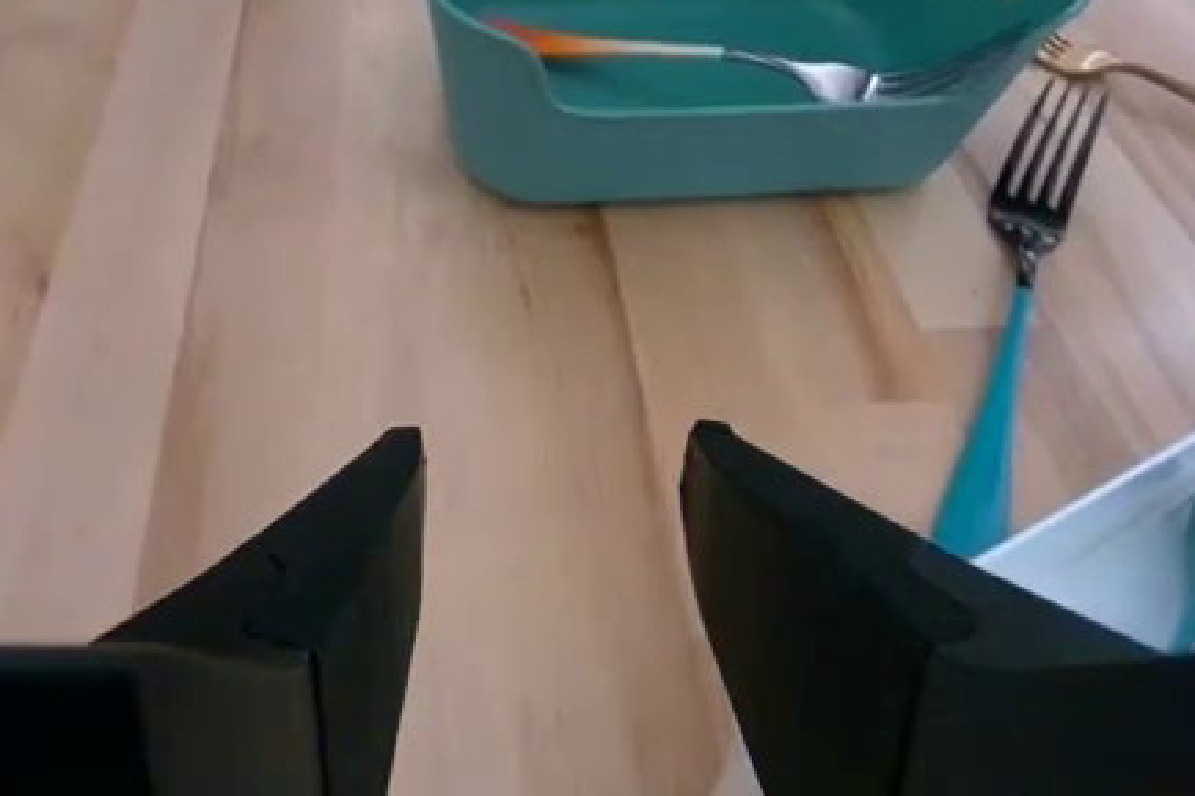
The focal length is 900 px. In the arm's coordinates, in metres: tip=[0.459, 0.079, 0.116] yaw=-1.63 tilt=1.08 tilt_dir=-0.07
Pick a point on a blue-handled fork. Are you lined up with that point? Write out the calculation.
Blue-handled fork: at (1039, 180)
Going straight down, the gripper lands at: (518, 746)
Gap right in the picture ≈ 0.197 m
Gap up in the picture ≈ 0.191 m
Picture right, in the arm's axes = (cos(yaw), sin(yaw)) = (cos(-1.63), sin(-1.63)) = (-0.059, -0.998)
Picture up, in the arm's axes = (-sin(yaw), cos(yaw)) = (0.998, -0.059)
Move = gap right × picture right + gap up × picture up = 0.197 × (-0.059, -0.998) + 0.191 × (0.998, -0.059) = (0.179, -0.208) m
New position = tip + move = (0.459, 0.079) + (0.179, -0.208) = (0.638, -0.129) m
Length of the move = √(0.179² + (-0.208)²) = 0.274 m
Lined up (within 0.02 m)? 0.274 ≥ 0.02, so no
